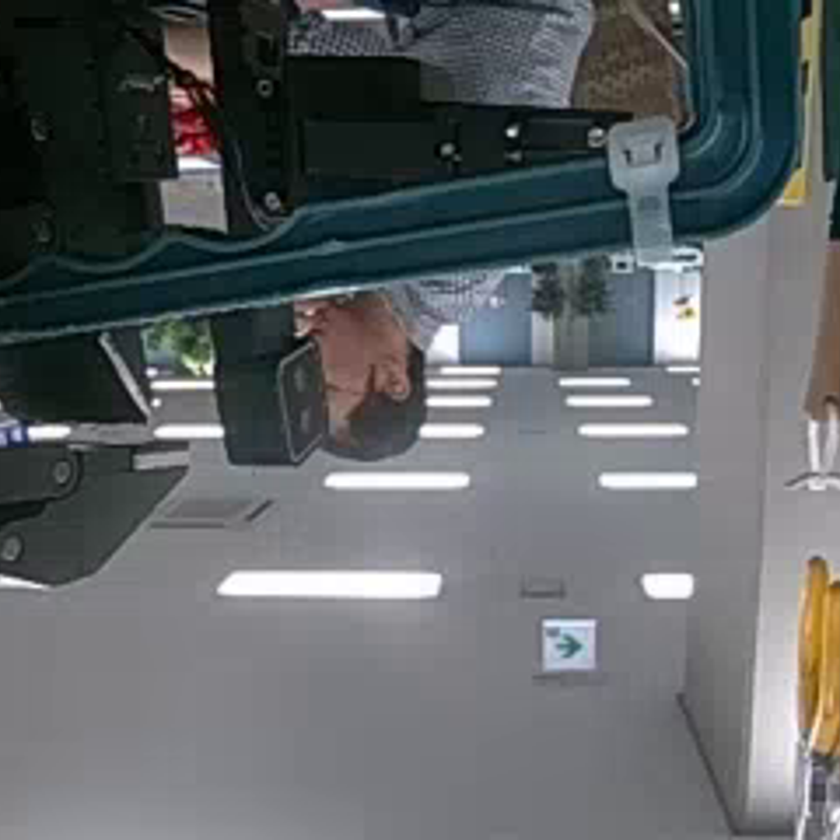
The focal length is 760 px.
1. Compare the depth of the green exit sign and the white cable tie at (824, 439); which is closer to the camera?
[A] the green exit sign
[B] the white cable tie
B
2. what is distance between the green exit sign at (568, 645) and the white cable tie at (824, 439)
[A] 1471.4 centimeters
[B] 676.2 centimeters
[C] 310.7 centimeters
C
